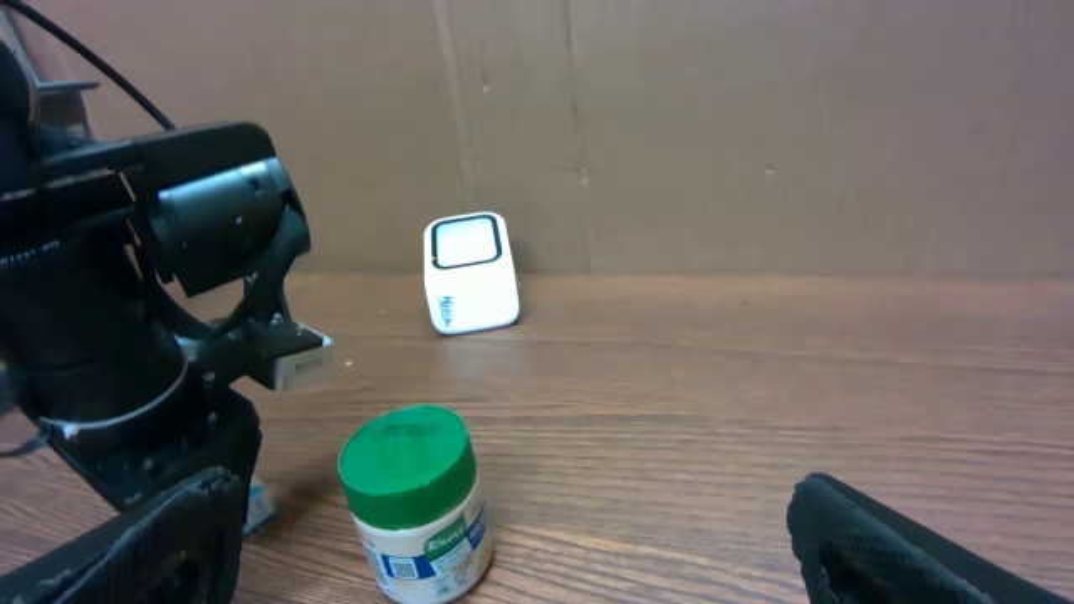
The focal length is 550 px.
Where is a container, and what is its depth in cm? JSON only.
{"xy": [408, 462], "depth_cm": 26.2}
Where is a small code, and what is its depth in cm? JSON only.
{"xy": [405, 571], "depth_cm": 25.9}
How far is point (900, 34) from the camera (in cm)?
46.3
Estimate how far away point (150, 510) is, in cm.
7.4
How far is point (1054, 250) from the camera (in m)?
0.495
